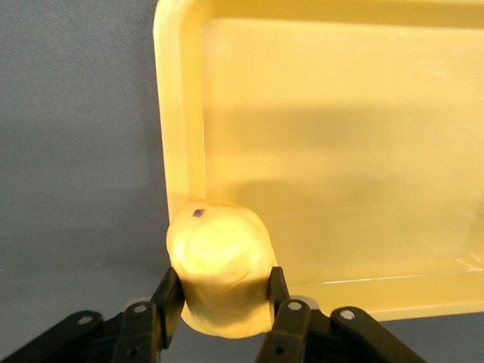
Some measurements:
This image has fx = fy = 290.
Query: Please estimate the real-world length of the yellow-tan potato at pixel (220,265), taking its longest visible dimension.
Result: The longest side of the yellow-tan potato at pixel (220,265) is approximately 76 millimeters.
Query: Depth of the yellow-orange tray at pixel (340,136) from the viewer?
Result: The distance from the camera to the yellow-orange tray at pixel (340,136) is 217 millimeters.
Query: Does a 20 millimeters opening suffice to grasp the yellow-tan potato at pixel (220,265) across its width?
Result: No.
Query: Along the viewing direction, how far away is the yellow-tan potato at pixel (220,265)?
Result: The estimated depth of the yellow-tan potato at pixel (220,265) from the camera is 137 millimeters.
